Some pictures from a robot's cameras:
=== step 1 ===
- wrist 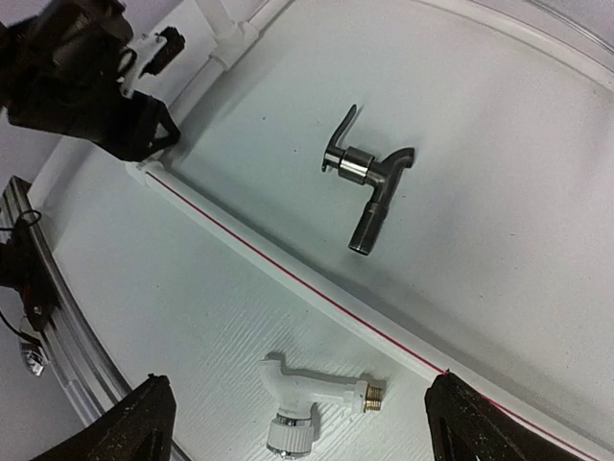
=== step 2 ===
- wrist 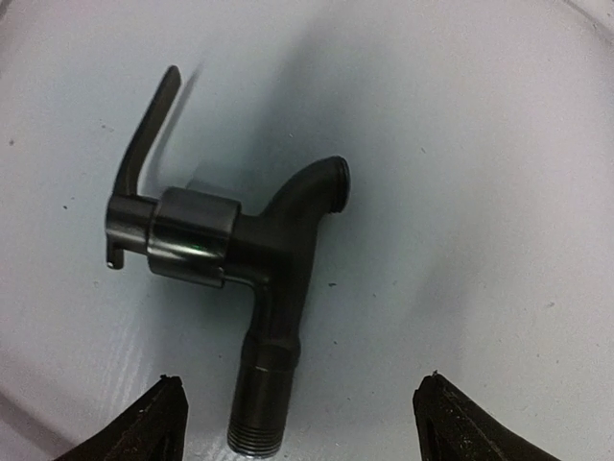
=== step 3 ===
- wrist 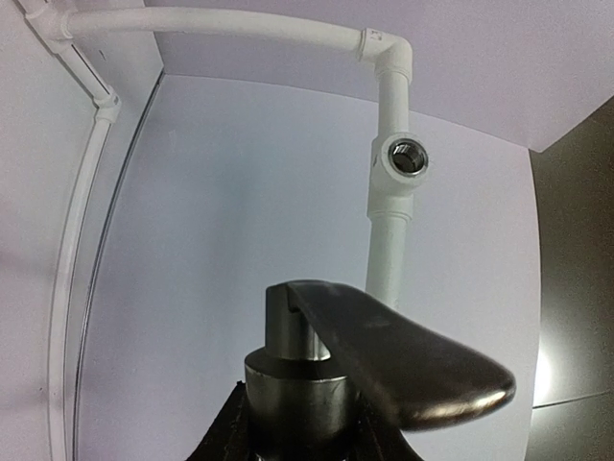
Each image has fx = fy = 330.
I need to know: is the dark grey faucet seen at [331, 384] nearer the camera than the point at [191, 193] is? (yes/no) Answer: Yes
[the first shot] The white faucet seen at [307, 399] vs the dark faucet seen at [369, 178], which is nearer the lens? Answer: The white faucet
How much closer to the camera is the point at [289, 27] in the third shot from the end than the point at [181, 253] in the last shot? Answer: 177 mm
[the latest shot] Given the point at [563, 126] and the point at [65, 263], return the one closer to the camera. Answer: The point at [65, 263]
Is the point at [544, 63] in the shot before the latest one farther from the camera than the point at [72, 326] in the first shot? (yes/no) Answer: No
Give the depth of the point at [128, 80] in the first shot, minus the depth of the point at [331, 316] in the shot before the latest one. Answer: 141 mm
